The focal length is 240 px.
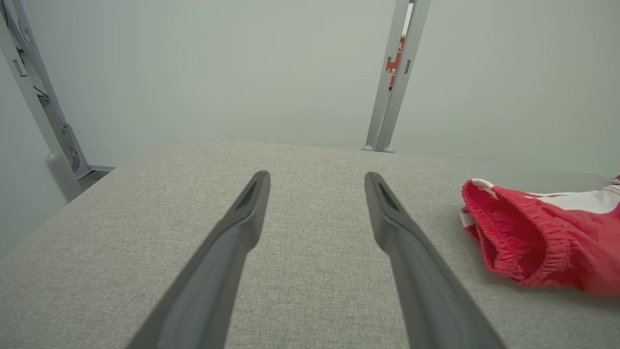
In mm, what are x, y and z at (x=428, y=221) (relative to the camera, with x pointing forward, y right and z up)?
(273, 137, -65)

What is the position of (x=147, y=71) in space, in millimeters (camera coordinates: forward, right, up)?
(653, -463, 267)

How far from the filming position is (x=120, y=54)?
2.064 feet

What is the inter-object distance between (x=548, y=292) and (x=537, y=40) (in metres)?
0.682

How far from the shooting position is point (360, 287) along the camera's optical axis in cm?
20.1

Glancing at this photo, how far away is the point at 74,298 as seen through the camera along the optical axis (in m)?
0.177

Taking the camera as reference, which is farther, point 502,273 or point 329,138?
point 329,138

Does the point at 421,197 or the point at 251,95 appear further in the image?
the point at 251,95

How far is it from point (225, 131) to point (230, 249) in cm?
72.8

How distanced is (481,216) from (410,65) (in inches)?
20.46

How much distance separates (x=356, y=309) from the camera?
7.30 inches

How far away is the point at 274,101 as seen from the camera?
687mm

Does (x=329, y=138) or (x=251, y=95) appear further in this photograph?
(x=329, y=138)

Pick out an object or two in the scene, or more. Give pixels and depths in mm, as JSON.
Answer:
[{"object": "pale wall", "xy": [241, 73], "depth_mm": 649}, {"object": "metal post", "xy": [397, 88], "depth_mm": 660}]

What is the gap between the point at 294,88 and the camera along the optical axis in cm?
66.7

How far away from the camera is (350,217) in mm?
270

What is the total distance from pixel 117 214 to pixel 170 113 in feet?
1.800

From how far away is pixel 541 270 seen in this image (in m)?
0.182
